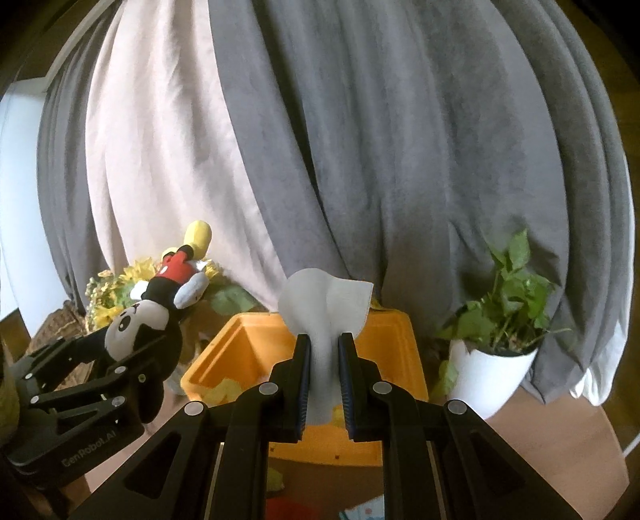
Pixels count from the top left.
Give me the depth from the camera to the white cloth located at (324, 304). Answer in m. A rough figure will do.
That's 0.13 meters.
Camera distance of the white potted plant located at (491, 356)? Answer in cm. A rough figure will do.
Approximately 23 centimeters.
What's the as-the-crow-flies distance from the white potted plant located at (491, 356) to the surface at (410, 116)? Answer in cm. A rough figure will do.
About 31 centimeters.
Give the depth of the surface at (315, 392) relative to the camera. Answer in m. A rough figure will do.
Looks like 0.11 meters.
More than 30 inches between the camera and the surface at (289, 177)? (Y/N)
N
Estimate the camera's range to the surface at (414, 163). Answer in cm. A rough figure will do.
I'd say 27 centimeters.
